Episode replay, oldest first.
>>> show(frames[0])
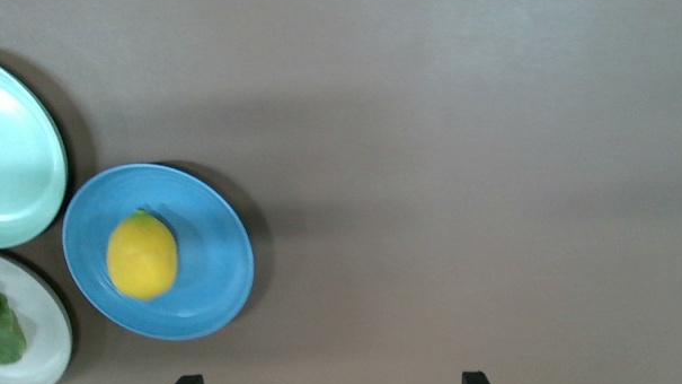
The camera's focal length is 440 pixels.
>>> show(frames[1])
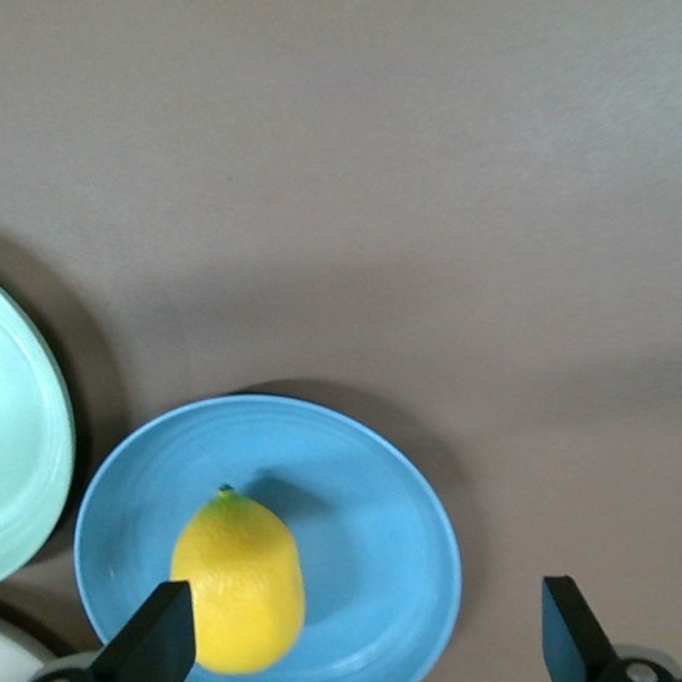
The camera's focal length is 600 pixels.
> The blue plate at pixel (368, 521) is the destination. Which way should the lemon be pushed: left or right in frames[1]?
right
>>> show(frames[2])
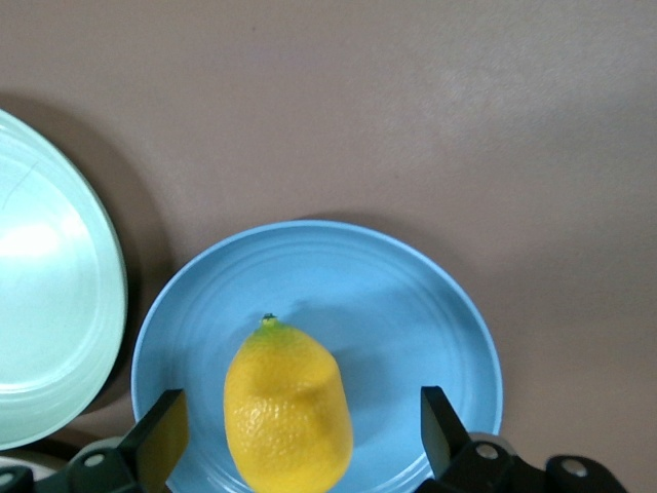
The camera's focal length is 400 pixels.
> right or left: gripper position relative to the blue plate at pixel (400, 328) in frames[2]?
left
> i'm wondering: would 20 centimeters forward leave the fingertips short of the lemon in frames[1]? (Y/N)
N
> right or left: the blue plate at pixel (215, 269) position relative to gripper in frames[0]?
left
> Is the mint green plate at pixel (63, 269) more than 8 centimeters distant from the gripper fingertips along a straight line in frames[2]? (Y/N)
Y
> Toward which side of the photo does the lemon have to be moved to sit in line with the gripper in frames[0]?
right
